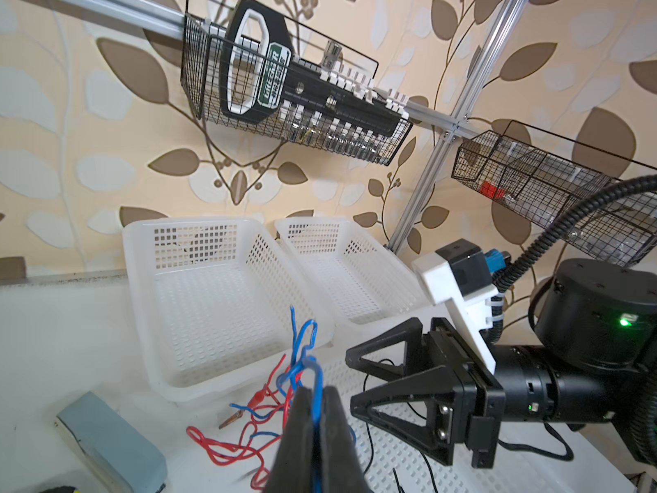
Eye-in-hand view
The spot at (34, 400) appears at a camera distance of 33.0 centimetres.
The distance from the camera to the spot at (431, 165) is 86.8 centimetres.
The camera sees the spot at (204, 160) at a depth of 52.1 centimetres.
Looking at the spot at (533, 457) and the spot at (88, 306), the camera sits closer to the spot at (533, 457).
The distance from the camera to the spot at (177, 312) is 48.7 centimetres.
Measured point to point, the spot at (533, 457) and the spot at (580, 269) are 31.3 centimetres apart.
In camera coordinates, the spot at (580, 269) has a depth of 21.8 centimetres.
